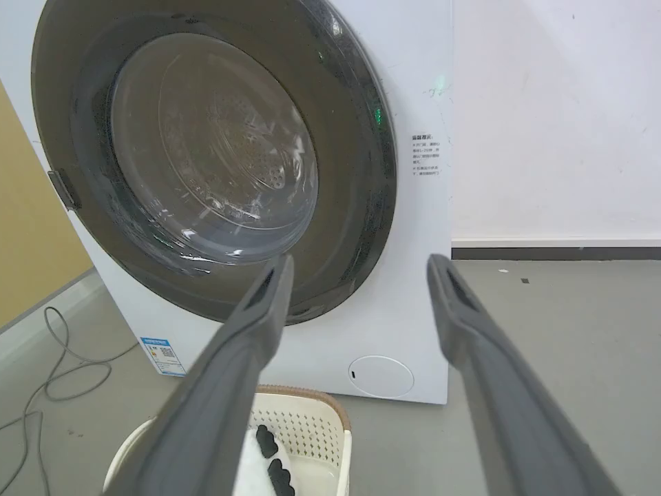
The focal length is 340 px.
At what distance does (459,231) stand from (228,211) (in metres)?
0.664

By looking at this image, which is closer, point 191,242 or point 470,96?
point 191,242

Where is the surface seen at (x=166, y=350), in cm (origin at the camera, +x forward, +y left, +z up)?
(70.6, 33.5, -21.1)

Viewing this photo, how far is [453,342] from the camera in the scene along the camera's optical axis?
8.2 centimetres

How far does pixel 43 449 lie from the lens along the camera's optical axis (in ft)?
2.213

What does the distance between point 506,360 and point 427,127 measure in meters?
0.333

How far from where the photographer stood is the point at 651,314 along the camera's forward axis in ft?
2.270

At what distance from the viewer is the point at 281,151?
0.462m

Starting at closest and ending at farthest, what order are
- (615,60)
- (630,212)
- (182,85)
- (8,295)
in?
1. (182,85)
2. (615,60)
3. (630,212)
4. (8,295)

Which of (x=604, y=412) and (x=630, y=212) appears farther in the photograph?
(x=630, y=212)

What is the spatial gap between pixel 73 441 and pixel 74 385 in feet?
0.584

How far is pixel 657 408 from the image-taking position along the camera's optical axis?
0.521 m

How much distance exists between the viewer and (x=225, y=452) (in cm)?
6.5

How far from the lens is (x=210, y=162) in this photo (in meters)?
0.511

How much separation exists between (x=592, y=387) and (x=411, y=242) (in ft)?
1.610

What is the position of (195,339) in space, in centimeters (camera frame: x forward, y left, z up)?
(65.8, 25.8, -17.6)

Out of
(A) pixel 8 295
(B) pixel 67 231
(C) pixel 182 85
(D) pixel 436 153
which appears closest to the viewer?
(D) pixel 436 153

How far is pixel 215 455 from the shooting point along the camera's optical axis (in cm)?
6.0

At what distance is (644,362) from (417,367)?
47.5 centimetres

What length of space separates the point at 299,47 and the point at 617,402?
751 mm

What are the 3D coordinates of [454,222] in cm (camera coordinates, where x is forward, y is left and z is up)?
(94.0, -35.5, 7.2)

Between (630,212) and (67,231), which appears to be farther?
(67,231)

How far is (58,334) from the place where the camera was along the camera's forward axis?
3.343 ft
